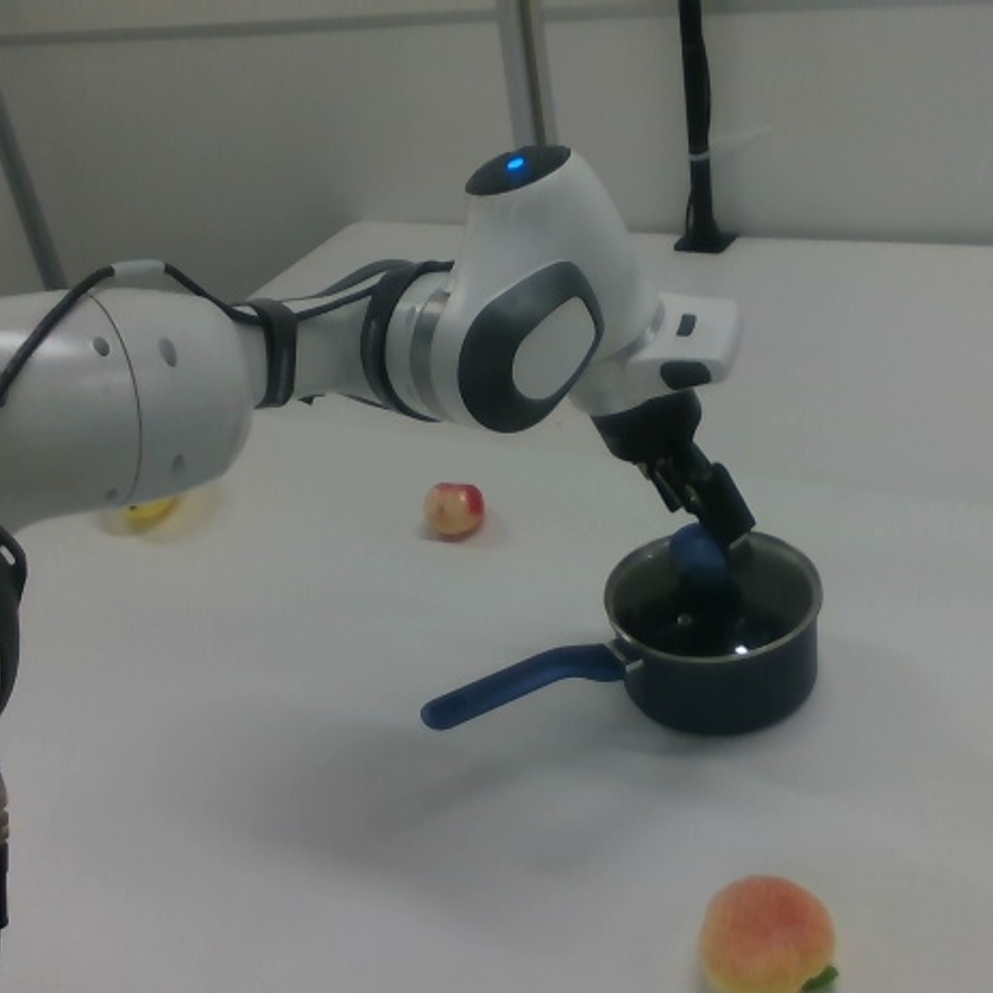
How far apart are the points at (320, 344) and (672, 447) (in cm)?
25.6
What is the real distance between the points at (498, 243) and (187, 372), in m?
0.233
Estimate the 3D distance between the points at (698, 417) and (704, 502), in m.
0.062
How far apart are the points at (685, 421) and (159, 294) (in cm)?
39.3
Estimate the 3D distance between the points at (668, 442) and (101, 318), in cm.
42.2
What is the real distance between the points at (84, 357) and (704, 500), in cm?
45.2
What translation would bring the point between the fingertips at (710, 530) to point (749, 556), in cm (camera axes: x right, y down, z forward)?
2.1, 1.8, -4.9
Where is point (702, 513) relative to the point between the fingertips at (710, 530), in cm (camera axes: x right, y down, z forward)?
-1.7, -1.3, -7.2
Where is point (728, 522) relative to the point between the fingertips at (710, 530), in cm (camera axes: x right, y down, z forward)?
0.0, -0.7, -7.9
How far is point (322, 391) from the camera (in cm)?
83.9
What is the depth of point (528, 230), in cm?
78.0
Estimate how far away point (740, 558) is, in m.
0.958
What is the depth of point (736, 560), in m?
0.965
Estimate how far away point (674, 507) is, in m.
1.042
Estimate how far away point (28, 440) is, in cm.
58.3
